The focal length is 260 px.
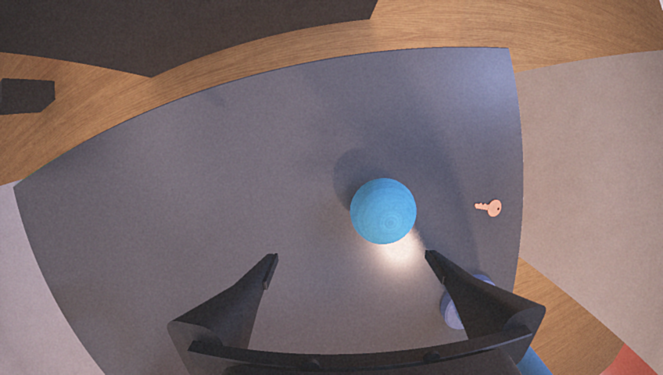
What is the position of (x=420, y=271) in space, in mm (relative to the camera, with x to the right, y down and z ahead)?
(115, 109, 314)

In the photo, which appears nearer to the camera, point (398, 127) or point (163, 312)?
point (398, 127)

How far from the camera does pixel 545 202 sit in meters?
0.544

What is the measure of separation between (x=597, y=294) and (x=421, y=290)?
0.507m

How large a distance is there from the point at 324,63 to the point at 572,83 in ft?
1.810

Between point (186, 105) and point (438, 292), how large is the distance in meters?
0.402

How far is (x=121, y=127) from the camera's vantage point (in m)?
0.260

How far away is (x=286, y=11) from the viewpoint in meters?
0.719

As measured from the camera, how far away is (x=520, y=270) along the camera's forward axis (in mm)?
1206

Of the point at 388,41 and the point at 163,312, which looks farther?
the point at 388,41

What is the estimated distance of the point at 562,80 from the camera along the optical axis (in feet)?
1.292

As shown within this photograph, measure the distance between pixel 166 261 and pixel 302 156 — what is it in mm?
241

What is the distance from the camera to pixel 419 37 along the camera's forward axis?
92.7 cm

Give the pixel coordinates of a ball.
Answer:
[383,211]

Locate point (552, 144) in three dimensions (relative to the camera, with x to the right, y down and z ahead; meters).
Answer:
(0.550, -0.106, 0.484)

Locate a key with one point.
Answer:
[490,207]

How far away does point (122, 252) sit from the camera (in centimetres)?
30.0

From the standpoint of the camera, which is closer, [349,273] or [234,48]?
[349,273]

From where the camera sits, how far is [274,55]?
93.3 cm
